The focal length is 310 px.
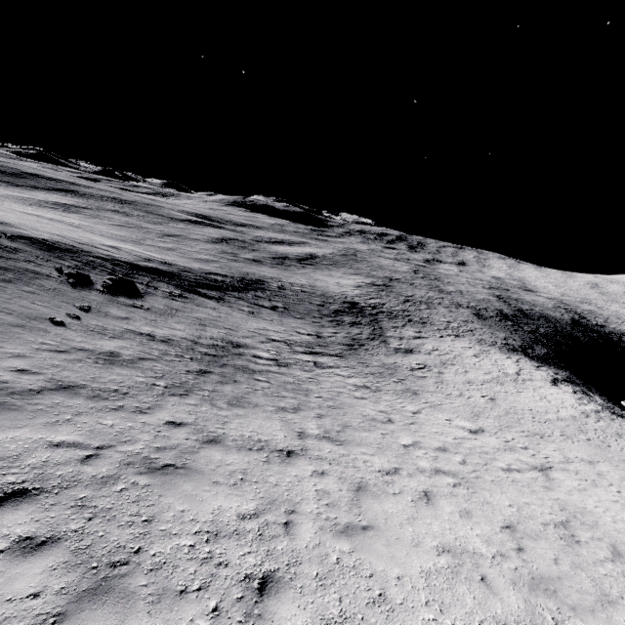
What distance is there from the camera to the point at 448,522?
313 inches

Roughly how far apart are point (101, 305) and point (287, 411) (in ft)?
38.5

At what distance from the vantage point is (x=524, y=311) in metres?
62.5

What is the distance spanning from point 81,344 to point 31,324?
1896 millimetres

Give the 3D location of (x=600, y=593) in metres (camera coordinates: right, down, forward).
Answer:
(6.20, 6.05, 6.74)

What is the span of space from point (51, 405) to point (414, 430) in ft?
42.9

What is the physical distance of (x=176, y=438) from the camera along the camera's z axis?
25.6ft

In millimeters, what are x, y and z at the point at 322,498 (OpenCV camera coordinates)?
(245, 4444, 7465)

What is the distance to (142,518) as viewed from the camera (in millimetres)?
5250

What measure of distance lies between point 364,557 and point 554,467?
12023mm

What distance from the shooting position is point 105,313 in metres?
15.5

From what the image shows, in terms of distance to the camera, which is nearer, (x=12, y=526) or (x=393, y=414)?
(x=12, y=526)

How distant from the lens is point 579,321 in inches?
2498

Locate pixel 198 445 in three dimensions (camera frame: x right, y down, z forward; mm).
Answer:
(-2861, 3353, 7859)

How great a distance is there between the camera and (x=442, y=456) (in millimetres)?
12008

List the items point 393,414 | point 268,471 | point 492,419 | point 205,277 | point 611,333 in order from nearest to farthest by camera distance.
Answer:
point 268,471
point 393,414
point 492,419
point 205,277
point 611,333

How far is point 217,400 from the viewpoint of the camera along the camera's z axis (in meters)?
10.9

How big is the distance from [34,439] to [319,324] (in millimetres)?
26175

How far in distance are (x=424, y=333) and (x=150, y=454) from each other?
3432cm

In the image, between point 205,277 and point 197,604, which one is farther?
point 205,277

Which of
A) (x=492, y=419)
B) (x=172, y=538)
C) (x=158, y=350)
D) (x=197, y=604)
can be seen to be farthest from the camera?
(x=492, y=419)

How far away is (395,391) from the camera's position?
19.7 meters
